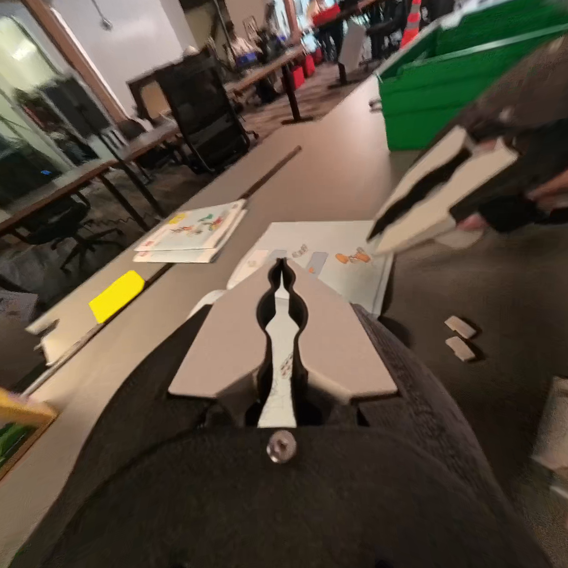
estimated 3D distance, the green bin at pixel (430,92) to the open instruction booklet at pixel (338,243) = 216 mm
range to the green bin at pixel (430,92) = 286 mm
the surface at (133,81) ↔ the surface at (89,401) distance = 2483 mm
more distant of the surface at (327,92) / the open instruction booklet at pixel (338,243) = the surface at (327,92)
